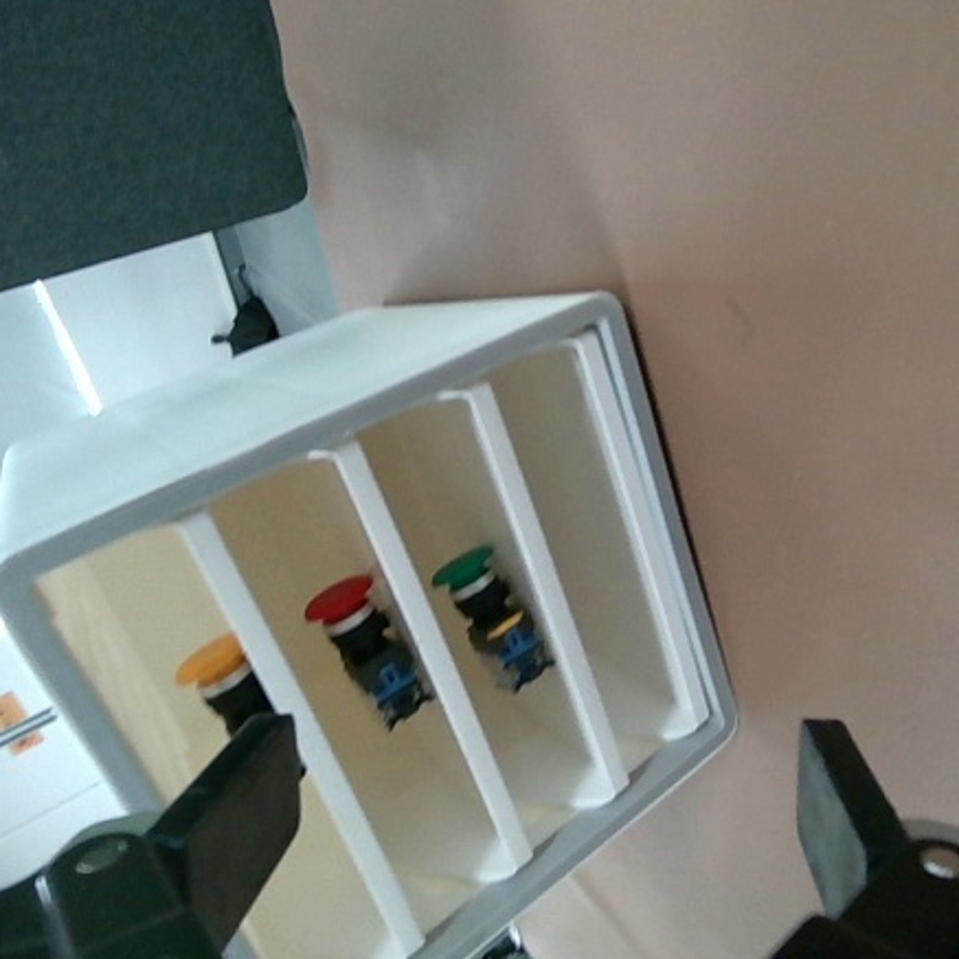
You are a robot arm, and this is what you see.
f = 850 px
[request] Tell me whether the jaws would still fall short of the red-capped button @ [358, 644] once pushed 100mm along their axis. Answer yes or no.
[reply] yes
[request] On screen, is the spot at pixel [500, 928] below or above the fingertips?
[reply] below
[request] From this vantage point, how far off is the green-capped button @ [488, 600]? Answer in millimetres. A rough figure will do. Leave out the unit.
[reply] 472
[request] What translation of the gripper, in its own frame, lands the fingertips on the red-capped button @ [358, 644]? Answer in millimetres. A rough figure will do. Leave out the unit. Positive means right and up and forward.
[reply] -117, -67, 276
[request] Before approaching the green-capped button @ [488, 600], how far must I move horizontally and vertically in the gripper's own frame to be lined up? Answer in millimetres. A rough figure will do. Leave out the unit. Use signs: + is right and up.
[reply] -53, -51
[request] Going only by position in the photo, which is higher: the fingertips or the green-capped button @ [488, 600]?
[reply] the green-capped button @ [488, 600]
